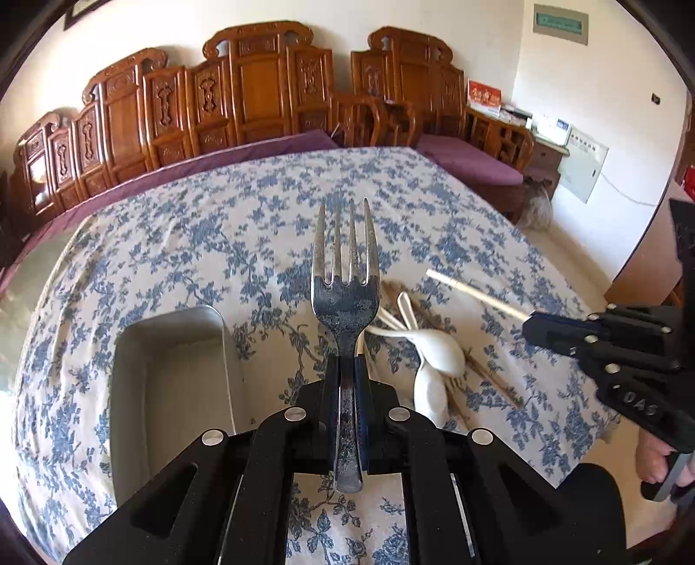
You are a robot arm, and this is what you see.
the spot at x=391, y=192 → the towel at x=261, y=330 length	no towel visible
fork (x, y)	x=345, y=304
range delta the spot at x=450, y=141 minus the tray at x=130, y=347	0.96 m
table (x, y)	x=173, y=244
